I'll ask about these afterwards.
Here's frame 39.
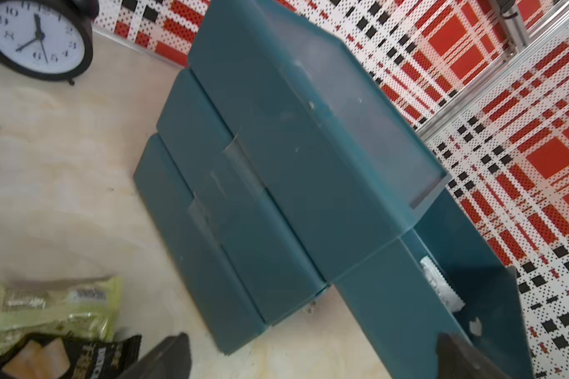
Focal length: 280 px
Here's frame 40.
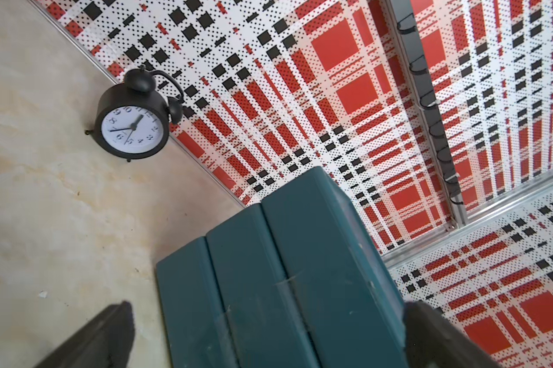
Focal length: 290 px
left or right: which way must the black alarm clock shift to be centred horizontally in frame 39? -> right
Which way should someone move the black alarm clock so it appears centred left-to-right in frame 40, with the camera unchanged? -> right
